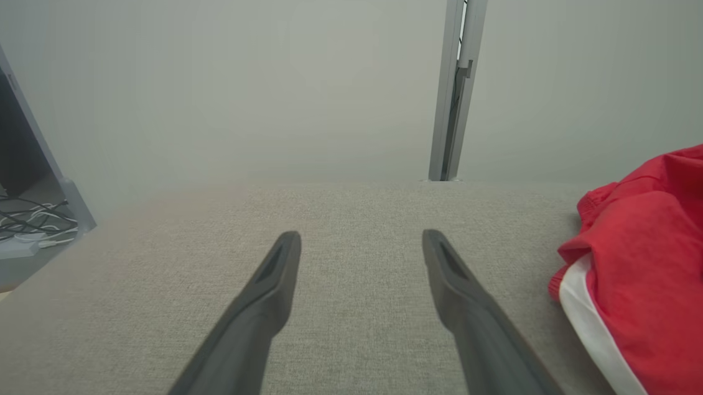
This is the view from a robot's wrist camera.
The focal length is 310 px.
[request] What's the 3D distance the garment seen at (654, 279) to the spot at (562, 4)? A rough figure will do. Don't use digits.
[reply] sixty centimetres
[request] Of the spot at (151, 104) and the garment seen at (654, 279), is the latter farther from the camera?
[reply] no
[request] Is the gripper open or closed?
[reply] Open
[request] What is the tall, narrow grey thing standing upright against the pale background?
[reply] It is a metal post or frame piece.
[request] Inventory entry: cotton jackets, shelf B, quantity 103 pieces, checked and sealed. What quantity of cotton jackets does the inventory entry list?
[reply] The entry lists 103 pieces.
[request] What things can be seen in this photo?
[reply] Red and white cloth, metal post, cables, gripper fingers, pale wall, beige surface
